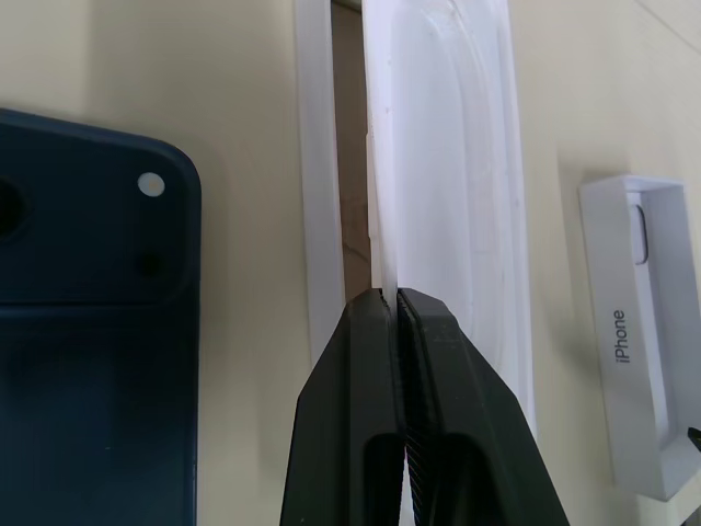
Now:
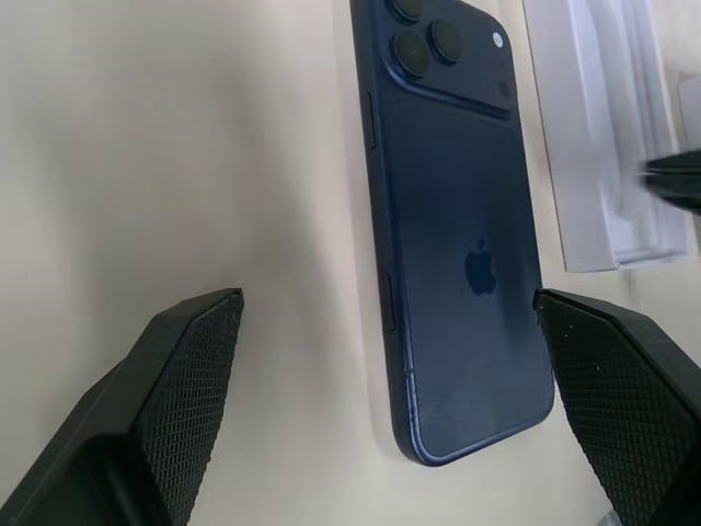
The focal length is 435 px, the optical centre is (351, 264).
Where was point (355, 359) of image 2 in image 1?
out of view
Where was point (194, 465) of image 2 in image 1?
on the gripper
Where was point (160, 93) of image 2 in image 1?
out of view
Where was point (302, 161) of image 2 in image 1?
out of view
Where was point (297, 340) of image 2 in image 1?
out of view
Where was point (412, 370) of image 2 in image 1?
out of view
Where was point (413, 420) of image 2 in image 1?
out of view
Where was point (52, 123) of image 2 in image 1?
out of view
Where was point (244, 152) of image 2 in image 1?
out of view
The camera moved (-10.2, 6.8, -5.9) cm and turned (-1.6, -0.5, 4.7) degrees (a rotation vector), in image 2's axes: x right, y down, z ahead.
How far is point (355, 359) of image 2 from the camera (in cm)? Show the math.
Match in image 1: out of view, so can't triangulate
Depth ≈ 12.5 cm
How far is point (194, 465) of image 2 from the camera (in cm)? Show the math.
Match in image 1: it moves with the camera, so can't triangulate
Depth ≈ 7.2 cm
